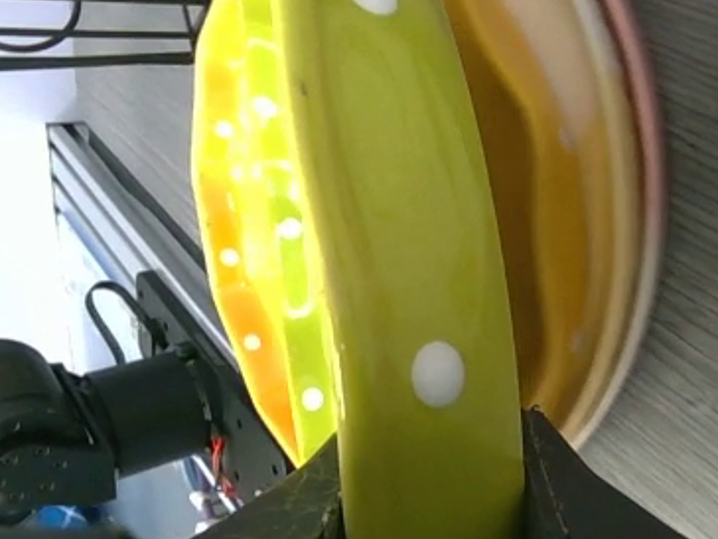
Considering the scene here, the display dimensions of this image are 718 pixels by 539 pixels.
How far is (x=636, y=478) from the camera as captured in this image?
0.688 ft

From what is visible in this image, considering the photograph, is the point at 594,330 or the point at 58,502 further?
the point at 58,502

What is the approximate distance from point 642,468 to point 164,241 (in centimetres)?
36.6

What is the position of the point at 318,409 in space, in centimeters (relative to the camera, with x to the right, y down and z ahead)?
(-1.3, 4.6, 25.3)

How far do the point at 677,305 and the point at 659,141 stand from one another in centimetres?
4.3

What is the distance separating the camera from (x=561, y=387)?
0.185 metres

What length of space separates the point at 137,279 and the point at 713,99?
427mm

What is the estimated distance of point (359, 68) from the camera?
102 millimetres

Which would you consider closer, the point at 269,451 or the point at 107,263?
the point at 269,451

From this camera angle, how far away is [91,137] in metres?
0.582

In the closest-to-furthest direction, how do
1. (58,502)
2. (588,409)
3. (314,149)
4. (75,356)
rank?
(314,149) → (588,409) → (58,502) → (75,356)

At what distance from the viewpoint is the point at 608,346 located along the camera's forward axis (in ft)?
0.601

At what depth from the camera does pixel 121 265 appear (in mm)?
587

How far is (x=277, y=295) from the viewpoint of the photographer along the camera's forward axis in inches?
11.28

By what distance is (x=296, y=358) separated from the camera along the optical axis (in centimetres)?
26.7

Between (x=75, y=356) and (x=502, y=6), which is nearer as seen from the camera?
(x=502, y=6)

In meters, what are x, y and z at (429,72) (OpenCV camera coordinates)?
(0.010, -0.026, 0.105)

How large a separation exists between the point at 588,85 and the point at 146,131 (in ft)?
1.189

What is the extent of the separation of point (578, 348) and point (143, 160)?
0.382m

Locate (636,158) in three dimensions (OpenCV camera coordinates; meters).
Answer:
(0.064, -0.026, 0.174)

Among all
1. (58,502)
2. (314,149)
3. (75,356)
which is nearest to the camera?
(314,149)

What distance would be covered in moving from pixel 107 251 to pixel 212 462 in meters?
0.209

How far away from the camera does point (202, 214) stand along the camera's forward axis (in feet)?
1.020
